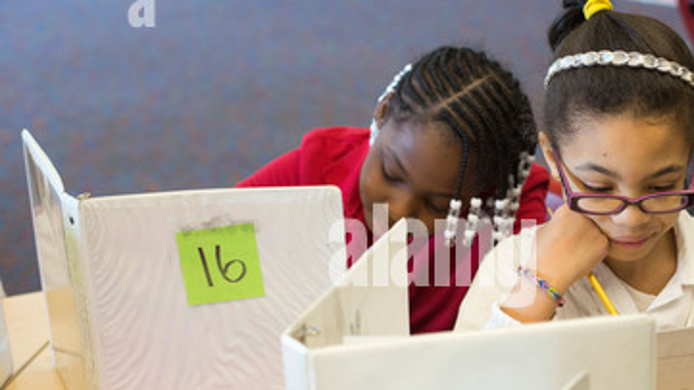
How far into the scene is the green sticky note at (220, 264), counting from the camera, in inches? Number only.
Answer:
58.3
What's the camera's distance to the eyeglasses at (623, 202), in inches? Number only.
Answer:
58.3
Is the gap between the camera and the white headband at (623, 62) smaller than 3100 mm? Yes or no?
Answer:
Yes
